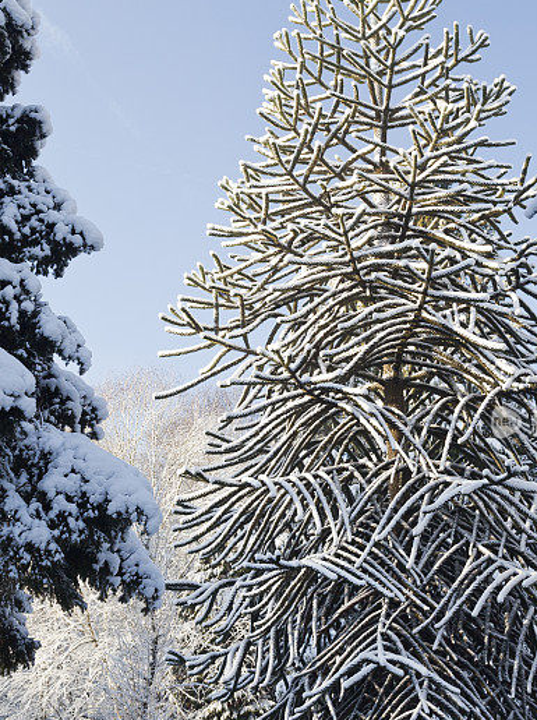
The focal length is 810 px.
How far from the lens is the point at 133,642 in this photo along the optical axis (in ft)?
38.7

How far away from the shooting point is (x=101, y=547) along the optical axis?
6323mm

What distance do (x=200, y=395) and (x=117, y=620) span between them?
9.24m

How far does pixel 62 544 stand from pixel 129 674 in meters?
6.28

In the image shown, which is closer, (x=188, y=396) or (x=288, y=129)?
(x=288, y=129)

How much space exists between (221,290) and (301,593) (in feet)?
7.37

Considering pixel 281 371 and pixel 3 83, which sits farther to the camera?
pixel 3 83

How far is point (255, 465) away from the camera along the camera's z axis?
5686mm

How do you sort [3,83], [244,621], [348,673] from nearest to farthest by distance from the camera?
[348,673] < [244,621] < [3,83]

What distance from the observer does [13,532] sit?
6289 mm

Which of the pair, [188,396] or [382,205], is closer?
[382,205]

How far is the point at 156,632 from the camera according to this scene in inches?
468

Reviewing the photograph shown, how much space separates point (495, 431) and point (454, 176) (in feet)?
5.92

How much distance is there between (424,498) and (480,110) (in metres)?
2.88

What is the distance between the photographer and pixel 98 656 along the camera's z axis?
13130 millimetres

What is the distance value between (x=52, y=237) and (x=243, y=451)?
308 cm

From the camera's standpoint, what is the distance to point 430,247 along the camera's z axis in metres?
4.93

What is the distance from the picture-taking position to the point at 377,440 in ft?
17.0

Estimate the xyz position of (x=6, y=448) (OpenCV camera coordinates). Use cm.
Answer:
(-210, 72, 662)

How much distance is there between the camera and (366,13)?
662cm

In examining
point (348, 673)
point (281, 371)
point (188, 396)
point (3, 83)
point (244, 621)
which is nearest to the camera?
point (348, 673)

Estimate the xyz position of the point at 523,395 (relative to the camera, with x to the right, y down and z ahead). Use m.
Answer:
(1.63, 0.23, 5.12)

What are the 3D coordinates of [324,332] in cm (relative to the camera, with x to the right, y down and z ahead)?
(37, -18, 538)
